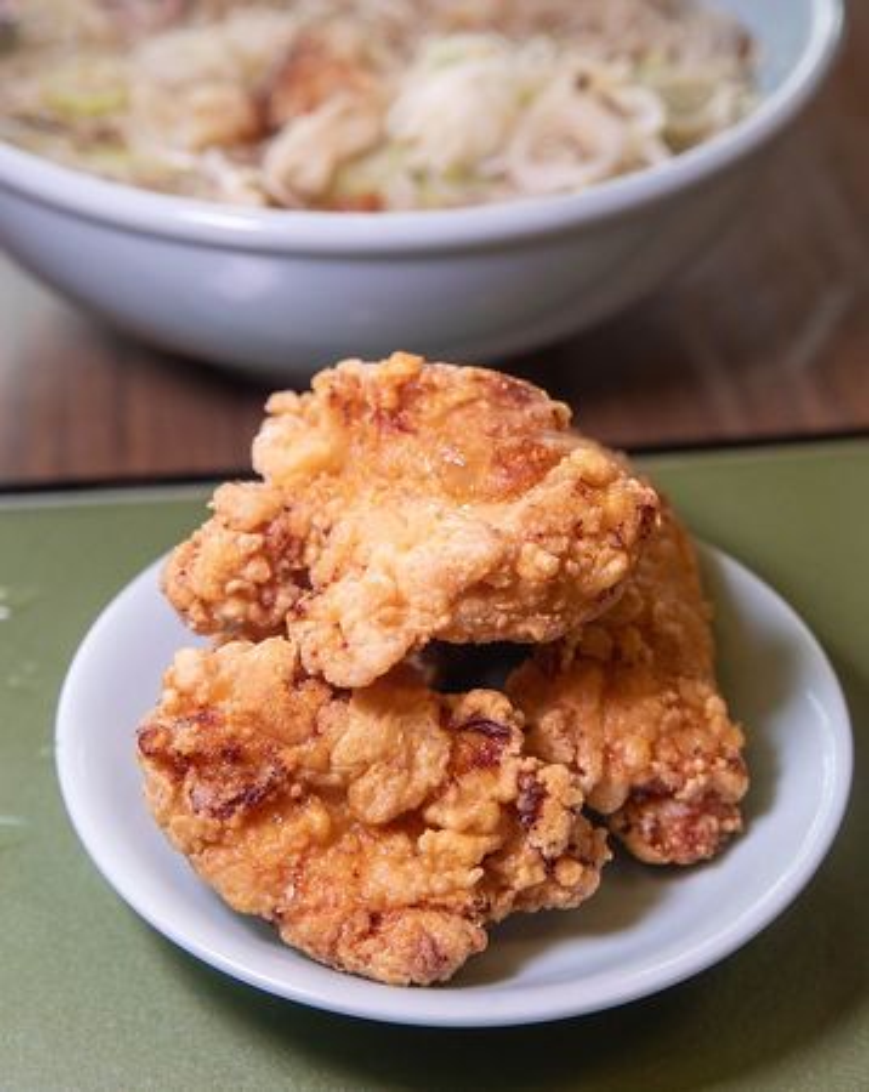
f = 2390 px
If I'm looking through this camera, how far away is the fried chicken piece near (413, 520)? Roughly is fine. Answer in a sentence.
The fried chicken piece near (413, 520) appears at a camera distance of 42 cm.
